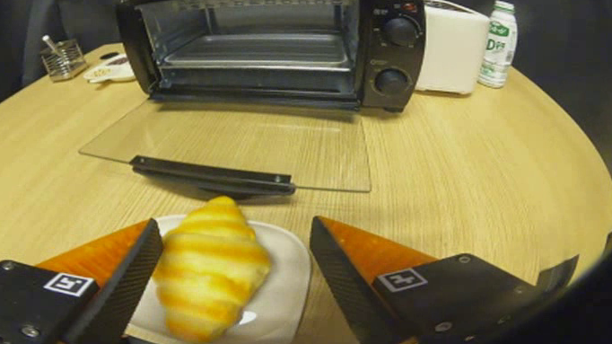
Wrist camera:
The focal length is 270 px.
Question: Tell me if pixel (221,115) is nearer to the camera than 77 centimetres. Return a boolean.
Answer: true

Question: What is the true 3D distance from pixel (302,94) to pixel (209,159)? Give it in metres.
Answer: 0.147 metres

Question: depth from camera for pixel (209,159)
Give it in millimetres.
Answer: 272 millimetres

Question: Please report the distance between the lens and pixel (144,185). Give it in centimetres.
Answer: 23.8 centimetres

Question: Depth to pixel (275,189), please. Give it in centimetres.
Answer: 21.9 centimetres

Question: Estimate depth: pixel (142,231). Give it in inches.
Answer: 4.5 inches

